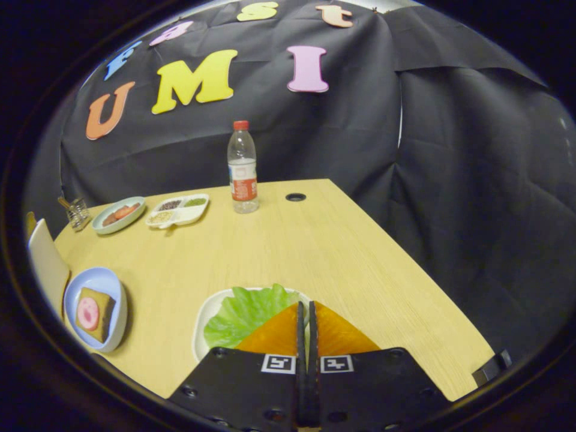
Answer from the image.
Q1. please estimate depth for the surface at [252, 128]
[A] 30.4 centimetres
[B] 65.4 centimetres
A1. [B]

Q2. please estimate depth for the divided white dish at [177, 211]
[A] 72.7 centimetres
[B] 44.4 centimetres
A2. [B]

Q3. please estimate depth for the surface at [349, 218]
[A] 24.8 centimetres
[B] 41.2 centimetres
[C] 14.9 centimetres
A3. [B]

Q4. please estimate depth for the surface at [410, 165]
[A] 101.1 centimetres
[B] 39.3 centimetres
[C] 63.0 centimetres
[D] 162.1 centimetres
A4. [C]

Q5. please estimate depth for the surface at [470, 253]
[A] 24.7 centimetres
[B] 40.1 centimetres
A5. [B]

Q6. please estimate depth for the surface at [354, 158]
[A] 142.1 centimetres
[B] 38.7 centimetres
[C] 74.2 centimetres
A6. [C]

